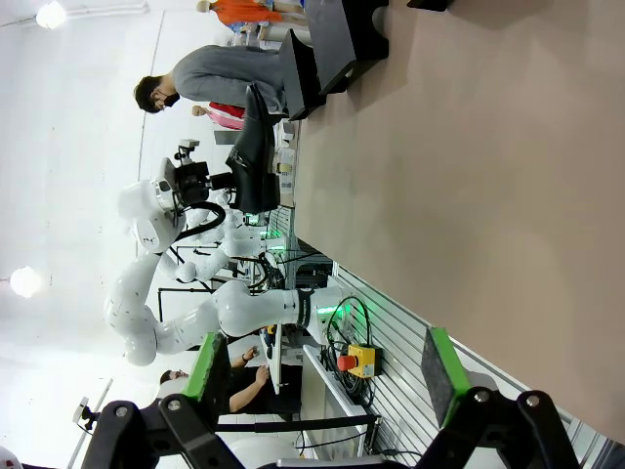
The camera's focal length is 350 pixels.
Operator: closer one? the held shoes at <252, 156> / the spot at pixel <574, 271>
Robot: The spot at pixel <574, 271>
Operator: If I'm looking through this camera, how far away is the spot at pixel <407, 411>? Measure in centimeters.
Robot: Around 68.9 cm
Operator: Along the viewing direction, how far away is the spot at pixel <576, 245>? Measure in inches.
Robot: Around 8.6 in
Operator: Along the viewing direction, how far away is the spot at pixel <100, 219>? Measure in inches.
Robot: Around 173.2 in
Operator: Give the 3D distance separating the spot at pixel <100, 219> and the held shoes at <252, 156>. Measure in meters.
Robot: Around 4.718 m
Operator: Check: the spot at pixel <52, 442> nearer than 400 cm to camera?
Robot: Yes
